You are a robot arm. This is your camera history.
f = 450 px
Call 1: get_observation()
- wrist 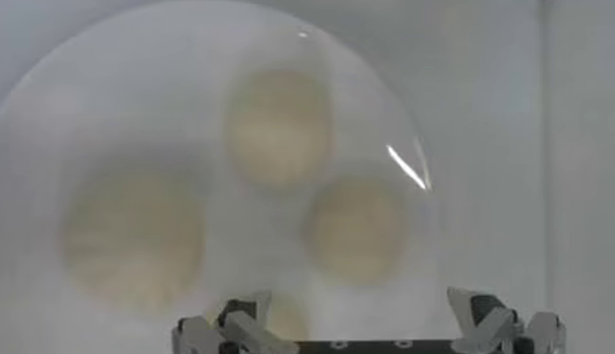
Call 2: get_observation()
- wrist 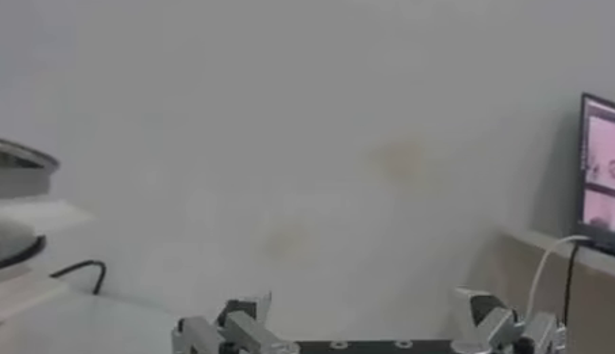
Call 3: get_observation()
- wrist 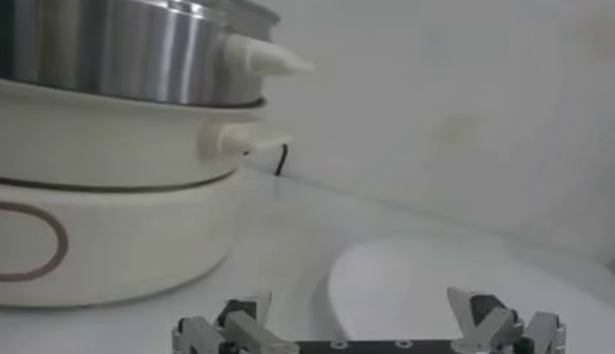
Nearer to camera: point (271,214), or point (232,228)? point (232,228)
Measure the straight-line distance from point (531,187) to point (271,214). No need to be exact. approx. 41cm
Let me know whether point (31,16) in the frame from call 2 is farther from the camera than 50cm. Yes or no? yes
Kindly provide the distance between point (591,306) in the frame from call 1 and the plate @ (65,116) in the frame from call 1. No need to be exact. approx. 48cm
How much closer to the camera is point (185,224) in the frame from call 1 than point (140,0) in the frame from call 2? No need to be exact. 39cm
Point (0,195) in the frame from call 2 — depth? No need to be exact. approx. 32cm
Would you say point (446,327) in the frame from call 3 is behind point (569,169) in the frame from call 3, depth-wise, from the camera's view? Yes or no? no
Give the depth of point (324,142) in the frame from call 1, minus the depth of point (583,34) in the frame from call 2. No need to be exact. -39cm
